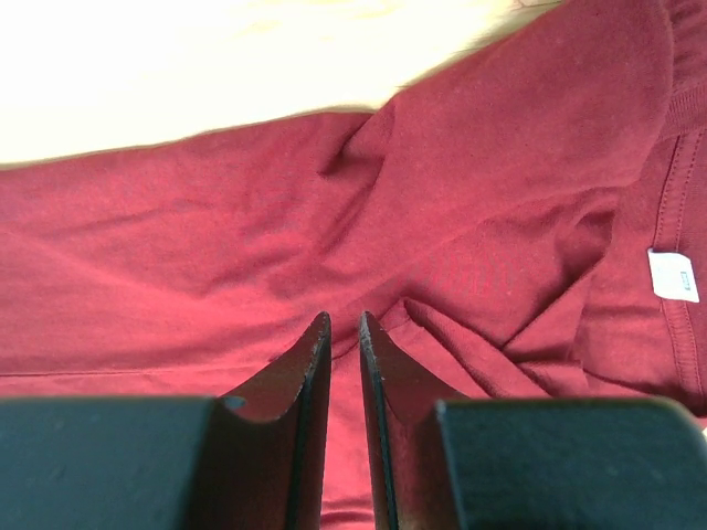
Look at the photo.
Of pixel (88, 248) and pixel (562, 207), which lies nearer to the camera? pixel (562, 207)
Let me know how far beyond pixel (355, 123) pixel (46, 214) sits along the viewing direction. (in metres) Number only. 0.047
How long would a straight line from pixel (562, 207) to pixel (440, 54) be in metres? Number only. 0.092
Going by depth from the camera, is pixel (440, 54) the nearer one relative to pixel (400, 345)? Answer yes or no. yes
